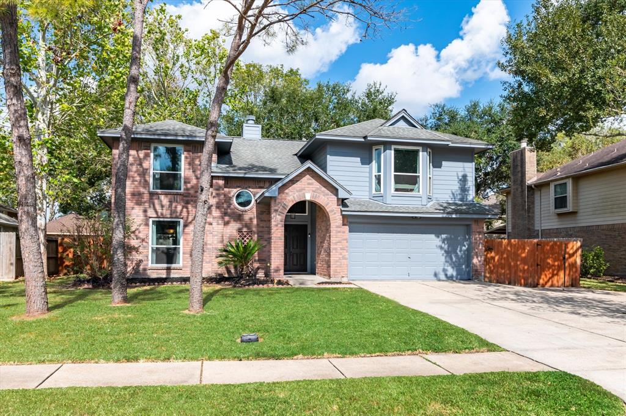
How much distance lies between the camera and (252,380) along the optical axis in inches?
219

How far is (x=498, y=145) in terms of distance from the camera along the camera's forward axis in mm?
34688

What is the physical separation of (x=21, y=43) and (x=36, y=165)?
4837 millimetres

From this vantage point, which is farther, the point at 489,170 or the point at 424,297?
the point at 489,170

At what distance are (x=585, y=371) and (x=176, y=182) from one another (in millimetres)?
14497

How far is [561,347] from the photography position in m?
7.36

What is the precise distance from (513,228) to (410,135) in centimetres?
1280

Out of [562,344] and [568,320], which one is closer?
[562,344]

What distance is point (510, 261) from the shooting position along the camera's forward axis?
17.1 m

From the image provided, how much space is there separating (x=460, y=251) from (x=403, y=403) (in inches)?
567

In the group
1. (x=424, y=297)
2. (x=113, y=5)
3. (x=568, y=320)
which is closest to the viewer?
(x=568, y=320)

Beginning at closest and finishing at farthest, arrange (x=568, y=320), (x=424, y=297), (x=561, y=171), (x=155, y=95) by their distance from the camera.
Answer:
(x=568, y=320) → (x=424, y=297) → (x=561, y=171) → (x=155, y=95)

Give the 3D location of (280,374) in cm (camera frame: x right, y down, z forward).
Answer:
(-42, 217, 586)

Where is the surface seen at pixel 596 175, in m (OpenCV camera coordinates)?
(13.37, -1.53, 21.14)

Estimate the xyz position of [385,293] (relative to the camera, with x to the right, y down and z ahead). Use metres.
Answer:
(2.20, 2.60, 13.60)

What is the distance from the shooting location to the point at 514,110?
59.1 ft

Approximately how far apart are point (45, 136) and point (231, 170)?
8.31 meters

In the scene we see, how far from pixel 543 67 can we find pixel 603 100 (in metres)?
2.22

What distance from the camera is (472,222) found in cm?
1809

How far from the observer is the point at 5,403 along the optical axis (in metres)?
4.59

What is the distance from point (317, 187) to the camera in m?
16.3

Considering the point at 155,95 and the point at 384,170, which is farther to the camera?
the point at 155,95

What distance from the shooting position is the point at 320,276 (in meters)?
17.4
